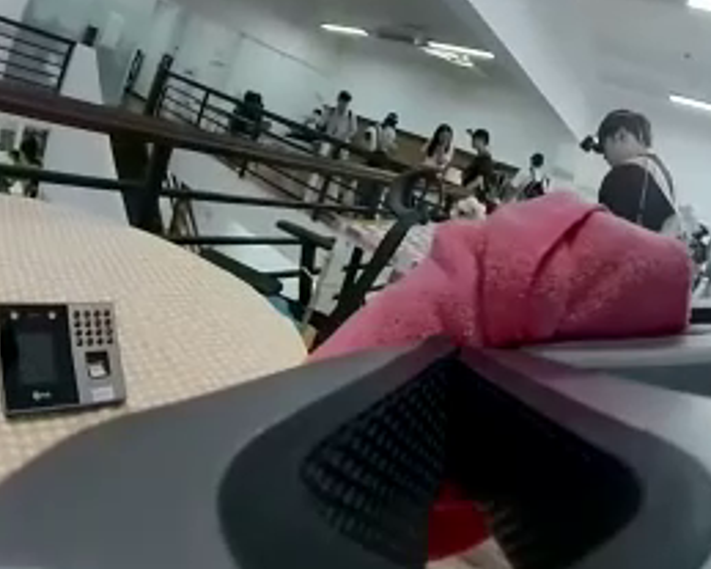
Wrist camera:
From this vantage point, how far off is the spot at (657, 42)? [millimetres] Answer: 3778
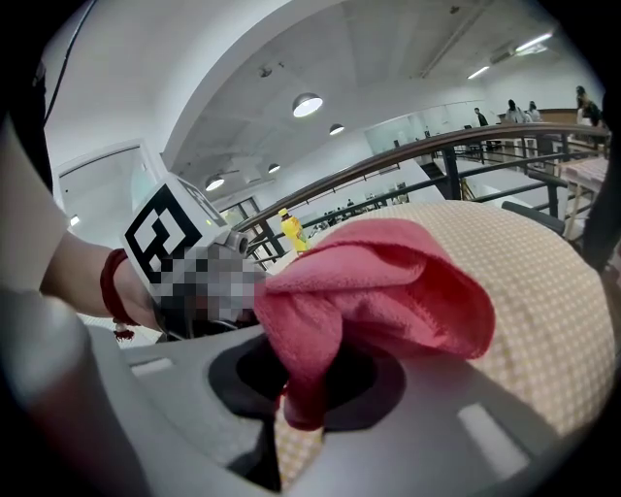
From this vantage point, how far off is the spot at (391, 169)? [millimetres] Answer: 5391
